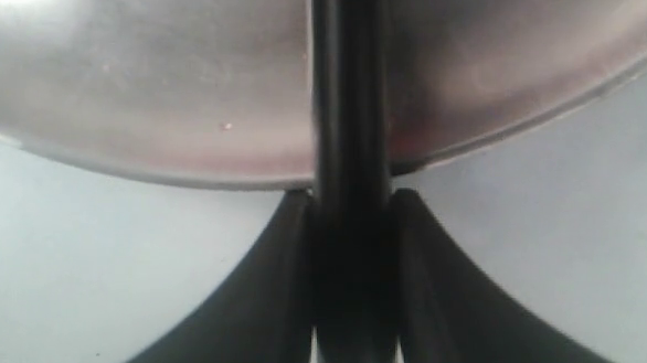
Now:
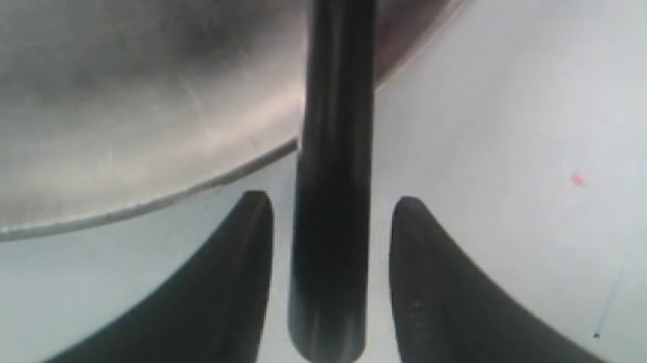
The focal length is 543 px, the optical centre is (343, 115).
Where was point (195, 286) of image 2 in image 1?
on the gripper
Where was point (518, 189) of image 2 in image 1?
out of view
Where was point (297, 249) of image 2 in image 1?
on the gripper
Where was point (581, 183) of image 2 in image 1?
out of view
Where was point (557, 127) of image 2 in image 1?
out of view
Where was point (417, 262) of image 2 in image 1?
on the gripper
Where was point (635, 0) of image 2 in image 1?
out of view
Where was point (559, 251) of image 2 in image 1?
out of view
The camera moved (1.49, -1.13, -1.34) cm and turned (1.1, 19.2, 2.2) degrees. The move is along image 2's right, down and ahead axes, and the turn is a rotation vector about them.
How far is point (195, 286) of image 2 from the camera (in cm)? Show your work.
Same point in image 1: it moves with the camera, so can't triangulate
Depth: about 8.7 cm
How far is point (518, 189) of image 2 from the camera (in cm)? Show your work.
Same point in image 1: out of view, so can't triangulate
Depth: about 15.9 cm
